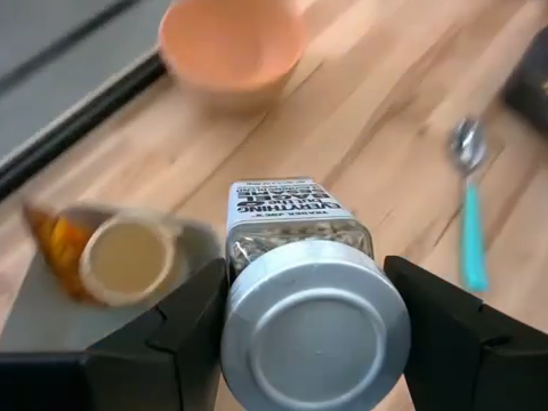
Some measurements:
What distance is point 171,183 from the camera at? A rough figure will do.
about 39 cm

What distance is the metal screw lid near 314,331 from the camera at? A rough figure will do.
about 8 cm

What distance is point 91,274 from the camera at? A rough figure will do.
about 23 cm

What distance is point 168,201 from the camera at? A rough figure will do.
about 38 cm

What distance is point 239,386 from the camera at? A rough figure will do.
about 8 cm

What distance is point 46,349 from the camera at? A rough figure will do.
about 29 cm

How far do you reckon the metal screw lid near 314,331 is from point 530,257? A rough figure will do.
about 38 cm

